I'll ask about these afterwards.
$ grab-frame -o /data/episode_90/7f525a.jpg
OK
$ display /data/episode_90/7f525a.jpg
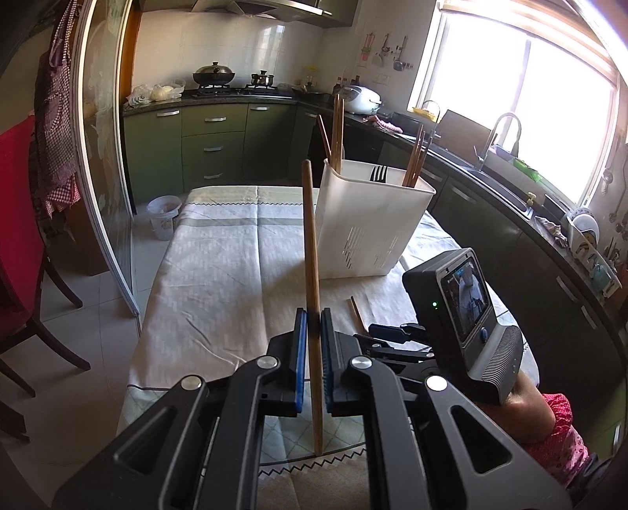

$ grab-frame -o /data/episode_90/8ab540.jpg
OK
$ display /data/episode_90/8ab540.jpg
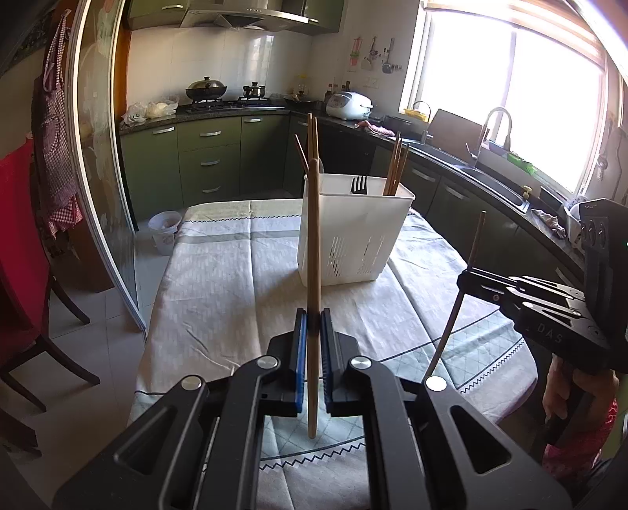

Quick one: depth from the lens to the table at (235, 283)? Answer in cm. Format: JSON {"estimate_cm": 35.5}
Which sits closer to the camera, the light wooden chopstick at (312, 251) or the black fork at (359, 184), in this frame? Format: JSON {"estimate": "light wooden chopstick"}
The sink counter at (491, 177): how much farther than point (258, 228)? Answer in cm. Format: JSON {"estimate_cm": 58.3}
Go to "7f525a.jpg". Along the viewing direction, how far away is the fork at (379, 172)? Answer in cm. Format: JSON {"estimate_cm": 30.6}
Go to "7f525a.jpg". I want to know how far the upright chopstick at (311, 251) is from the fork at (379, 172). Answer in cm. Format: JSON {"estimate_cm": 21.7}
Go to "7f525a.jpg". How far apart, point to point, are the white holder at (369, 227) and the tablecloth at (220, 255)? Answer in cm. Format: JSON {"estimate_cm": 21.9}
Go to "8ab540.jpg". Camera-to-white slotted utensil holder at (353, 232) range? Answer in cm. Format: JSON {"estimate_cm": 31.3}
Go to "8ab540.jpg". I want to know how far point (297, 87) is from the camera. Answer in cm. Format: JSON {"estimate_cm": 198.2}
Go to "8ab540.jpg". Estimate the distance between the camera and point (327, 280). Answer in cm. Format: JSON {"estimate_cm": 36.7}
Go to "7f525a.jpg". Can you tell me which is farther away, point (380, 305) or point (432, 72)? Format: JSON {"estimate": "point (432, 72)"}
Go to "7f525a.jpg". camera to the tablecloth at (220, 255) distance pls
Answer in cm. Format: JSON {"estimate_cm": 34.7}
